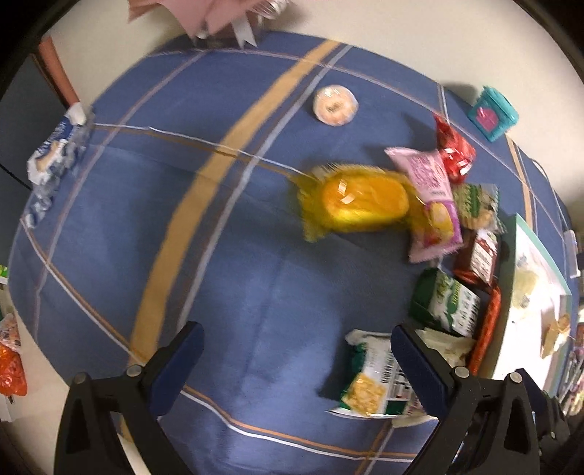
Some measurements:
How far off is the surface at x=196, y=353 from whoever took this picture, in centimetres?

From the viewpoint of this photo, the surface at x=196, y=353 is 9.2 centimeters away.

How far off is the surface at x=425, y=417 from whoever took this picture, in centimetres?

From the viewpoint of this photo, the surface at x=425, y=417 is 13.2 centimeters away.

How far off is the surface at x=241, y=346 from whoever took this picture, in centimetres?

From the viewpoint of this photo, the surface at x=241, y=346 is 15.2 centimeters away.

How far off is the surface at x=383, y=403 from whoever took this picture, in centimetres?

From the viewpoint of this photo, the surface at x=383, y=403 is 12.4 centimeters away.

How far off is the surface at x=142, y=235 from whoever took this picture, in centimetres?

From the viewpoint of this photo, the surface at x=142, y=235 is 16.8 centimeters away.

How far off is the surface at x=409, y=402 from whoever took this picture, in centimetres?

From the viewpoint of this photo, the surface at x=409, y=402 is 12.8 centimeters away.

